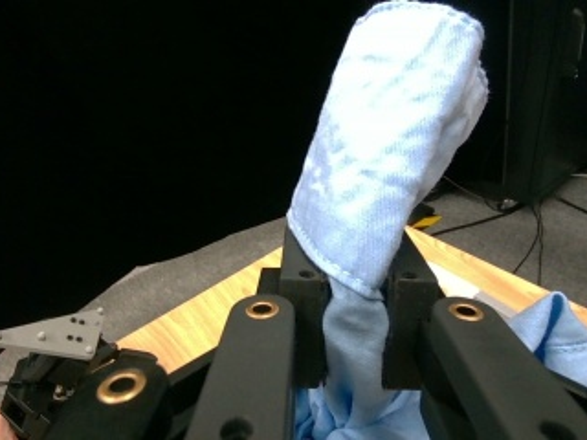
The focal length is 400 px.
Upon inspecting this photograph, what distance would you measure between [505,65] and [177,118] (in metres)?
0.98

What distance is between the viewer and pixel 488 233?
1.43 metres

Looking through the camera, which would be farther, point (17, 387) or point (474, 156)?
point (474, 156)

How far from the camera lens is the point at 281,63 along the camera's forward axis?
1.29 meters

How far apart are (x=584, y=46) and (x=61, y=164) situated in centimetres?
155.4

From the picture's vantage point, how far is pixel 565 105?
1276 millimetres

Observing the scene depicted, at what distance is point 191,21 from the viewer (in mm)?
1086

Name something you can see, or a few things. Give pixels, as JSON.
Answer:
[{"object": "blue cloth", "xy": [389, 147]}]

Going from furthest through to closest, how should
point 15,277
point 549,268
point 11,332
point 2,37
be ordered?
point 549,268 → point 15,277 → point 2,37 → point 11,332

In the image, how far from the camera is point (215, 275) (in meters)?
1.52

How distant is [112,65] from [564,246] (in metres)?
1.48

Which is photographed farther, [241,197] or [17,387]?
[241,197]

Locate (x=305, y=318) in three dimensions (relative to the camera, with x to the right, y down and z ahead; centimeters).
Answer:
(0.2, 1.9, 7.8)

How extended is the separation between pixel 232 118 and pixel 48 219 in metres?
0.58

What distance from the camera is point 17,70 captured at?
899 millimetres

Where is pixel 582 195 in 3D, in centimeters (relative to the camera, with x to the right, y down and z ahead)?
(113.5, -9.7, 152.0)

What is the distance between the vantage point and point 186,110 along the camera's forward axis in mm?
1166

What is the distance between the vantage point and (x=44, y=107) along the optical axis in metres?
0.96
